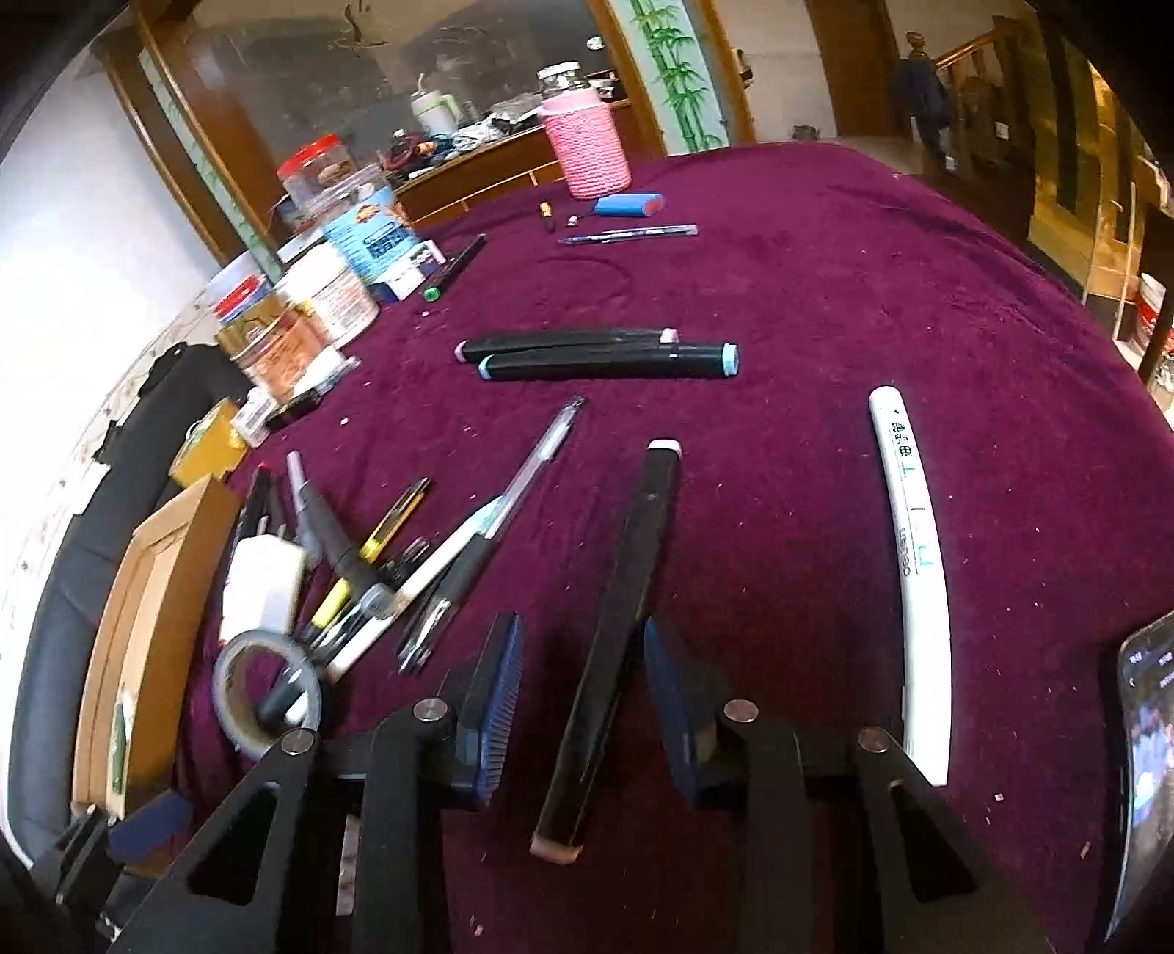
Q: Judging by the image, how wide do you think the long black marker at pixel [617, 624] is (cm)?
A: 1.3
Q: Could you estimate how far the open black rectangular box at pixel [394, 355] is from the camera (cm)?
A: Not in this picture.
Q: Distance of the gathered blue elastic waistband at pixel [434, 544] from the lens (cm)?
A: Gathered blue elastic waistband not found.
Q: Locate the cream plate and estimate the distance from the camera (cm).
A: No cream plate visible.
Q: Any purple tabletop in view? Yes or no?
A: Yes.
